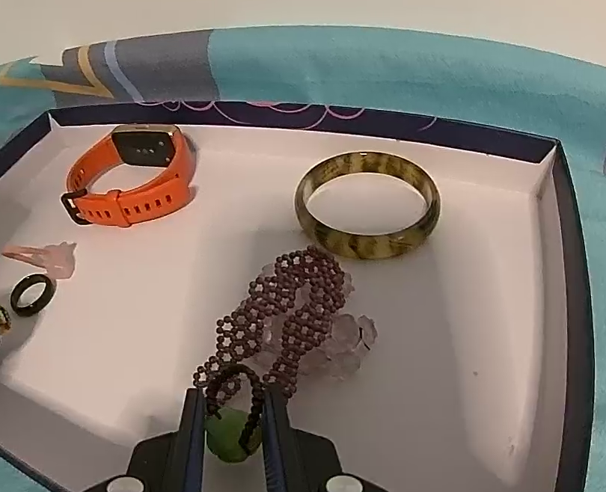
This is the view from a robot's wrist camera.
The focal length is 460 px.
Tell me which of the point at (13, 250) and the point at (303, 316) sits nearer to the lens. Comparing how far the point at (13, 250) and the point at (303, 316) are from the camera, the nearer is the point at (303, 316).
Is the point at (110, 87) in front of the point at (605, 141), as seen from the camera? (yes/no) No
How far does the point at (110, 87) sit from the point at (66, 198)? The actual distance between the point at (66, 198) and the point at (110, 87) is close to 6.5 inches.
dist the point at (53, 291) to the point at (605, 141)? The vector from the point at (53, 291) to the point at (605, 141) has a length of 11.9 inches.
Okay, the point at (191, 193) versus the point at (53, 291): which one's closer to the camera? Between the point at (191, 193) and the point at (53, 291), the one closer to the camera is the point at (53, 291).
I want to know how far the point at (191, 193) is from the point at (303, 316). The direct distance between the point at (191, 193) and the point at (303, 316) works out to 4.3 inches.
